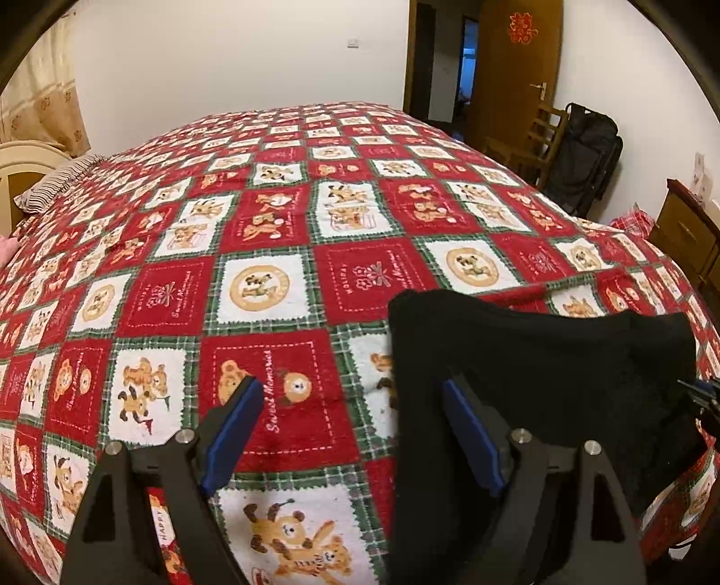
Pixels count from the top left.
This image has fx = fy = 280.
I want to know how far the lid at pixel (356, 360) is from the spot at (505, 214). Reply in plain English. I can't see the lid here.
